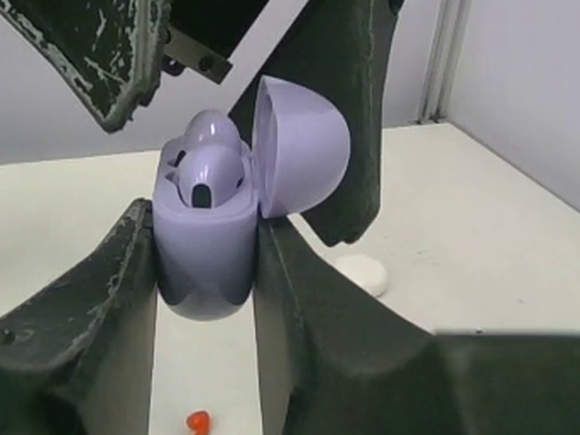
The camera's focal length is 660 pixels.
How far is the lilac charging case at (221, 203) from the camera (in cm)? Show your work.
True size: about 4.7 cm
Opposite edges: (159, 280), (311, 92)
Size in the image = sqrt((311 - 159)^2 + (280 - 92)^2) = 242 px
Depth = focal length * true size / size in the image = 660 * 4.7 / 242 = 12.8 cm
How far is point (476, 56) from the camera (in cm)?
90.3
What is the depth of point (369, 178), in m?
0.17
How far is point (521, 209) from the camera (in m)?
0.73
